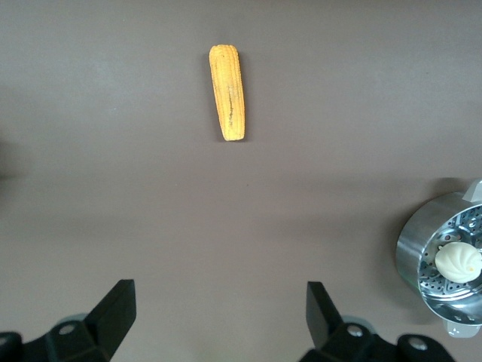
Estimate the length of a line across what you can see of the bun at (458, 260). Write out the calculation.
Actual size ≈ 7.9 cm
Endpoints: (458, 242), (458, 283)
Apparent size = 283 - 242 = 41 px
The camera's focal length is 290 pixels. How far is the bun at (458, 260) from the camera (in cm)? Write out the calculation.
Distance = focal length · actual size / apparent size = 290 · 7.9 / 41 = 55.9 cm
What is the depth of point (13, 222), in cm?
56.1
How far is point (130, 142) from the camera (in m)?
0.533
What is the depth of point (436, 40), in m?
0.505
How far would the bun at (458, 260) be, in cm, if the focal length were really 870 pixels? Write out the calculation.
Distance = focal length · actual size / apparent size = 870 · 7.9 / 41 = 167.6 cm
